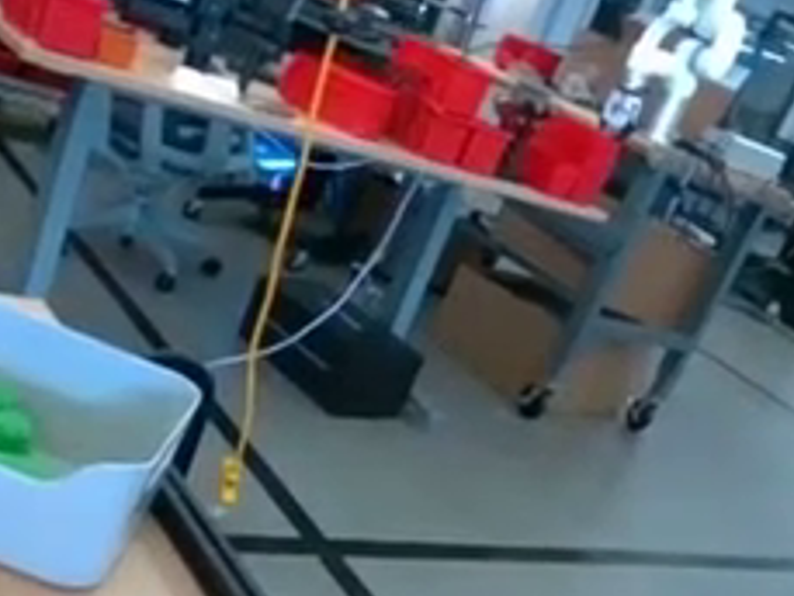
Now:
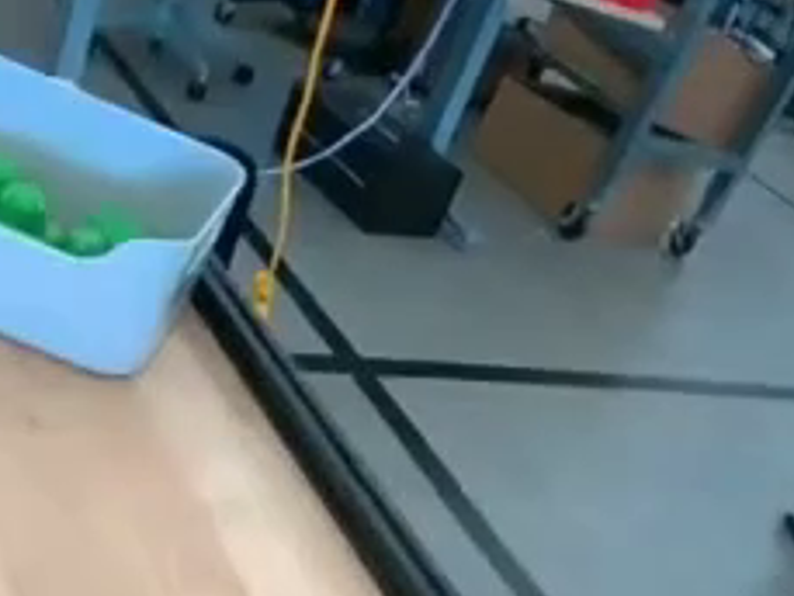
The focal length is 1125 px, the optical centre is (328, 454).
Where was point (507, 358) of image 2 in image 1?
[473, 535]
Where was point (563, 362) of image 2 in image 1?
[528, 537]
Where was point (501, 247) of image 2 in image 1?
[462, 426]
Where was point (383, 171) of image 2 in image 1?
[346, 356]
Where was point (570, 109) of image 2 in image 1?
[524, 294]
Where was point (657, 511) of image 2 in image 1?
out of view
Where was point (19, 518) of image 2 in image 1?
out of view
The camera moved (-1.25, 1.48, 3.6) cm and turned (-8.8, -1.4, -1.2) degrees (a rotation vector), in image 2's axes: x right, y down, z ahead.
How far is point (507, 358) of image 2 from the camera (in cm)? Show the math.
Same point in image 1: (473, 535)
Lens distortion: small
Corrected for the turn = (473, 535) rotated by (8.8, 1.4, 1.2) degrees = (501, 365)
Parallax in y = 365 - 358 = 7 px, too small to triangulate
Depth by eye: about 276.7 cm
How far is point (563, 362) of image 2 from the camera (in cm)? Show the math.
Same point in image 1: (528, 537)
Lens distortion: small
Corrected for the turn = (528, 537) rotated by (8.8, 1.4, 1.2) degrees = (557, 368)
Parallax in x = 557 - 563 = -6 px, too small to triangulate
Depth by eye: about 289.5 cm
